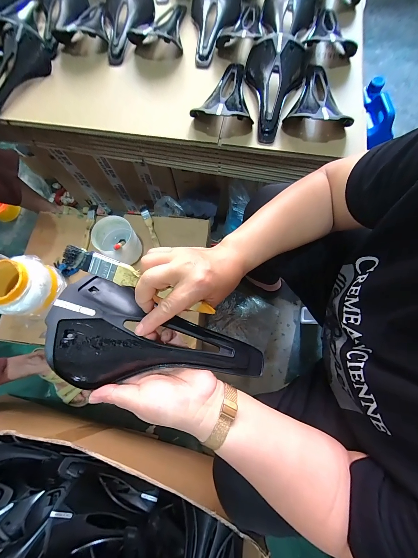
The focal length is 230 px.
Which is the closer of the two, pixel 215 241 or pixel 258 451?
pixel 258 451

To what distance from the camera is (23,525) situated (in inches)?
19.92

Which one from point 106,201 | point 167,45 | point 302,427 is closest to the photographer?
point 302,427

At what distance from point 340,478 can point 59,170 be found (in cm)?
95.1

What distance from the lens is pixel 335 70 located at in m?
0.533

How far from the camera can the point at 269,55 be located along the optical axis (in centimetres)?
53.2

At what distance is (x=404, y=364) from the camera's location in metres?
0.228

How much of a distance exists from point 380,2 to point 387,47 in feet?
0.753

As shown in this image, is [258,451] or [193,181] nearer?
[258,451]

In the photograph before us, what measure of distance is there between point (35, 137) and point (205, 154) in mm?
443

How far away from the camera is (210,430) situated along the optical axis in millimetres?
227

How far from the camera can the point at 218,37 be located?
1.717 feet

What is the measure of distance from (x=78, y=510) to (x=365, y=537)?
556 millimetres

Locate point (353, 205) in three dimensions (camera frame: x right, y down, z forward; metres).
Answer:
(0.170, -0.086, 0.270)

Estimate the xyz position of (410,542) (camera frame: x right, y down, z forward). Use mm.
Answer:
(152, 199, 174)

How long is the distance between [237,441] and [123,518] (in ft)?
1.682

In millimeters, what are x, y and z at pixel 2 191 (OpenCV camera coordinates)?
(-567, -241, 631)

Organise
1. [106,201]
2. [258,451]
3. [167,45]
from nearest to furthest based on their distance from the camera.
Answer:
[258,451] → [167,45] → [106,201]

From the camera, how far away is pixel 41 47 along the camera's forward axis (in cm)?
52.0

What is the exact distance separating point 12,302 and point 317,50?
88.1cm

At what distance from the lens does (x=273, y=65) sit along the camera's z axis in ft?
1.620

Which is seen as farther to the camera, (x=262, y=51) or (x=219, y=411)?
(x=262, y=51)

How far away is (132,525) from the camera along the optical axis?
0.496 metres
